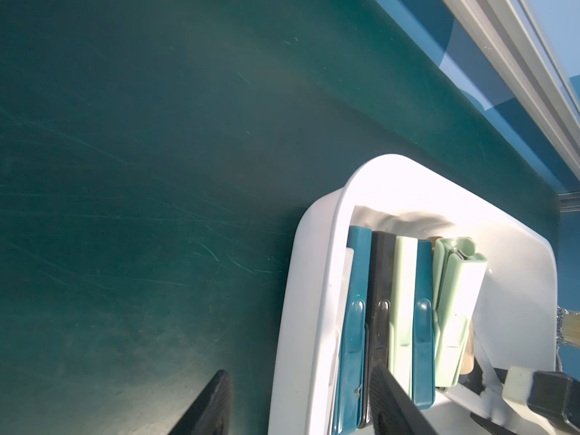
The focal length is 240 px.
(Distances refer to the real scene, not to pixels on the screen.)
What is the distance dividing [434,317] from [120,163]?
0.848ft

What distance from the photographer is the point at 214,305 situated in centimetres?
15.3

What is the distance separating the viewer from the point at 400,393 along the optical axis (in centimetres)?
7.2

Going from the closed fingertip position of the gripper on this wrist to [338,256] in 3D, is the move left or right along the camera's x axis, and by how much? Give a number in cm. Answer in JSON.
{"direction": "right", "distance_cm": 1.8}

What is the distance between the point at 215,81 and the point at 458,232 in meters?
0.250

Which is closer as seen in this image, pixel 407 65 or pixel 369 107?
pixel 369 107

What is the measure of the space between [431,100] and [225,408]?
1.070 ft

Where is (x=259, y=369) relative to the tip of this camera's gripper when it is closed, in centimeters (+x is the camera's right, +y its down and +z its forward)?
(-2.5, 4.5, 7.2)

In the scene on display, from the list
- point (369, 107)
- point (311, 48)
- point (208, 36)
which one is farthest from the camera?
point (369, 107)

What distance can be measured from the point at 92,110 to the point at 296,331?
0.154 m

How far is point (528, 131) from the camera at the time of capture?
352 mm

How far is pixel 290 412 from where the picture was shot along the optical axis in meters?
0.129

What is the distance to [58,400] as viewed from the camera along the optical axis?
117 mm

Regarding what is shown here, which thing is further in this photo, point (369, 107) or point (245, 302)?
point (369, 107)

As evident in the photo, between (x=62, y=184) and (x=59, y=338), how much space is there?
6.9 centimetres

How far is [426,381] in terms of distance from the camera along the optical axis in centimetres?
19.6

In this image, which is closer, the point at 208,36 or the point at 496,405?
the point at 208,36

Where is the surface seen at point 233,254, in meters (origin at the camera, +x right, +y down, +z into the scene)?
(-0.037, 0.023, 0.160)

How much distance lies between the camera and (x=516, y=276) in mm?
292

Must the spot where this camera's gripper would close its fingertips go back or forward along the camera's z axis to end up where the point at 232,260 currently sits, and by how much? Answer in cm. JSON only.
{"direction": "forward", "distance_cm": 6.6}

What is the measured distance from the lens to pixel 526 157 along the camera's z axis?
0.406 meters

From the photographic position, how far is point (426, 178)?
15.5 centimetres

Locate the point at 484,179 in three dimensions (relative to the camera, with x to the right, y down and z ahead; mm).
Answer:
(277, -49, 336)

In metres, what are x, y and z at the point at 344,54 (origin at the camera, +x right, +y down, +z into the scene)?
(0.047, -0.132, 0.213)

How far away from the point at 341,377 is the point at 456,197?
14.5 centimetres

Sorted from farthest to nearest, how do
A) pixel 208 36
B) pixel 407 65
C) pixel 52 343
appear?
pixel 407 65 > pixel 208 36 > pixel 52 343

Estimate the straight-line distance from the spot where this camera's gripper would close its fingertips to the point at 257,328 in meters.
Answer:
0.079
